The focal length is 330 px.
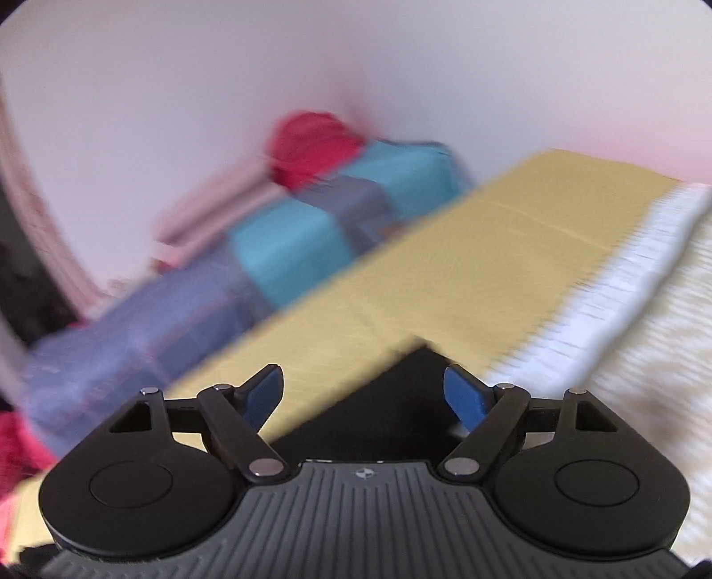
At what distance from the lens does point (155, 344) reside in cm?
76.2

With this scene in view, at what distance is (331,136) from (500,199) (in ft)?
3.139

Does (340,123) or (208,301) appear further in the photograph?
(340,123)

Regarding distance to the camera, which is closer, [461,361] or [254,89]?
[461,361]

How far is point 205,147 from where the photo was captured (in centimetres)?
120.0

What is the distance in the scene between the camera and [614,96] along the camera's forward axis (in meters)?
0.350

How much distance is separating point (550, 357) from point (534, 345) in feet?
0.062

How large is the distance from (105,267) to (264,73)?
1132 millimetres

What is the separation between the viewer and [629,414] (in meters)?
0.154

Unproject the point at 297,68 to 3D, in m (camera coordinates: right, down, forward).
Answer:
(-0.295, -0.972, 1.201)

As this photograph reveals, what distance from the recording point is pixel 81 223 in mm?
1080

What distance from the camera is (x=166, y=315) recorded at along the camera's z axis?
31.14 inches

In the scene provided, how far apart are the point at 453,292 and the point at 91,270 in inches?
63.61

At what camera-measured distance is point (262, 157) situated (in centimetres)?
107.3

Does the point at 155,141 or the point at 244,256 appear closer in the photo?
the point at 244,256

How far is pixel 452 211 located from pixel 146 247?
4.455 feet

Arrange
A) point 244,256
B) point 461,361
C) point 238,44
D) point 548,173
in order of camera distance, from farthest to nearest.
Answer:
point 238,44
point 244,256
point 548,173
point 461,361

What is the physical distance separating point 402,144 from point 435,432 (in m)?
1.051

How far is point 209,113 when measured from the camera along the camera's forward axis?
45.22 inches

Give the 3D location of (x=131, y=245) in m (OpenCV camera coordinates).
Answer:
(-1.045, -0.207, 1.219)

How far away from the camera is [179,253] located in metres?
1.076

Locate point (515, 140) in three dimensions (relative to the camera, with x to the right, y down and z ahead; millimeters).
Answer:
(341, -338, 640)

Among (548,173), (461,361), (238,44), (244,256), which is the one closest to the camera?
(461,361)
